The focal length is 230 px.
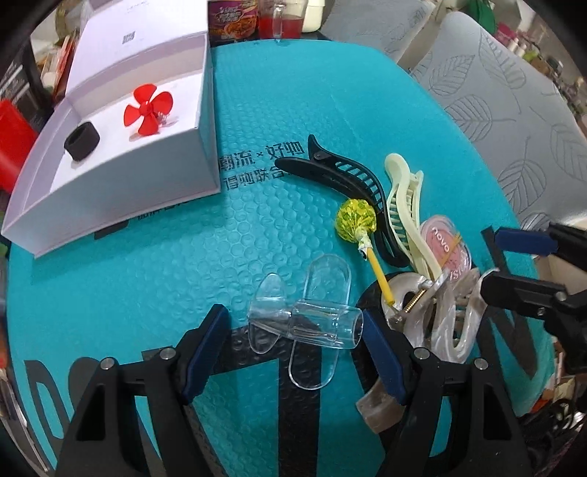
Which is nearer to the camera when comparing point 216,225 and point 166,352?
point 166,352

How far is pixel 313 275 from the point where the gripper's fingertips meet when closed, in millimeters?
23

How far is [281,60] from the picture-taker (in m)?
0.219

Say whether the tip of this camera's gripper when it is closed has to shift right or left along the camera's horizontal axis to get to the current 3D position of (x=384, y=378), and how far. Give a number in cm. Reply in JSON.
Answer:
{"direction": "right", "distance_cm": 3.7}

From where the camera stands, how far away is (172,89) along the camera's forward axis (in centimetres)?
19.0

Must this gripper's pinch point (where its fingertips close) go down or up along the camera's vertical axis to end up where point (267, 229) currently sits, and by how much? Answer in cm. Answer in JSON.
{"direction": "up", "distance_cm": 4.6}

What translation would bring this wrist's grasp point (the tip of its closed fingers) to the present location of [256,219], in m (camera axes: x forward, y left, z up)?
(0.011, 0.022, 0.053)

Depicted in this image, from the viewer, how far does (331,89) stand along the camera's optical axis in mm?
201

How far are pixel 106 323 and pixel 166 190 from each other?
0.326 feet

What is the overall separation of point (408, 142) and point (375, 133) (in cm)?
3.6

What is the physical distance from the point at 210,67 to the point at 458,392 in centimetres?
30.2

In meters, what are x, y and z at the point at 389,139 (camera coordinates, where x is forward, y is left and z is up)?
(0.180, -0.091, 0.103)

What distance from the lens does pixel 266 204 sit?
14.5 cm

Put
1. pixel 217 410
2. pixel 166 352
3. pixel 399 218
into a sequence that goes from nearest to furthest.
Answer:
pixel 166 352 → pixel 217 410 → pixel 399 218

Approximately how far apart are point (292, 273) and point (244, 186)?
0.226ft

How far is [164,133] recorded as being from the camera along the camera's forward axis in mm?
162

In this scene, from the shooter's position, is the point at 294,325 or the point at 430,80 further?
the point at 430,80

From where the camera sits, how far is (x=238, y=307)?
121mm

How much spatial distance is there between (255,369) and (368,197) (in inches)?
4.84

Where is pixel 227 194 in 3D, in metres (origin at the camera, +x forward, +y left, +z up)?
(0.146, 0.044, 0.037)

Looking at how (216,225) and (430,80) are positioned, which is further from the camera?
(430,80)

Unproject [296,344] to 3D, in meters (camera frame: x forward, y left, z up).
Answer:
(0.117, -0.002, -0.053)

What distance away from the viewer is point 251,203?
0.475 ft

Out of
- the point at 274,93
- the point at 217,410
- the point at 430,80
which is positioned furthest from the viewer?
the point at 430,80

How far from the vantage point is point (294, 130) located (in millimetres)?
172

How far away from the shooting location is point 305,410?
10.3 cm

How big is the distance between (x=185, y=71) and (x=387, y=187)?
28.5 centimetres
